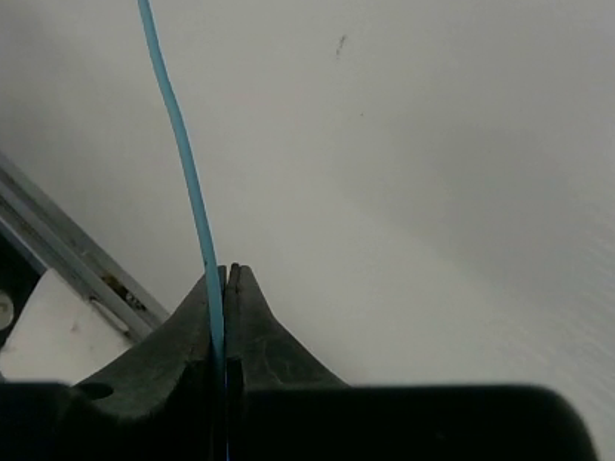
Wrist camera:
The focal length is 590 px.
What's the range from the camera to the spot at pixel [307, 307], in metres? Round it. ~0.31 metres.
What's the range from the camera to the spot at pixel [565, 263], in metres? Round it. ~0.26 metres.
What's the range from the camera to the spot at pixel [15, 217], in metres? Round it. ~0.42 metres.
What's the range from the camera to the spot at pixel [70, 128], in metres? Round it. ~0.40 metres.
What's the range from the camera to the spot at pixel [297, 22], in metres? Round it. ~0.33 metres.
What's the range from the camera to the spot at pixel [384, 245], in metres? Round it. ~0.30 metres.
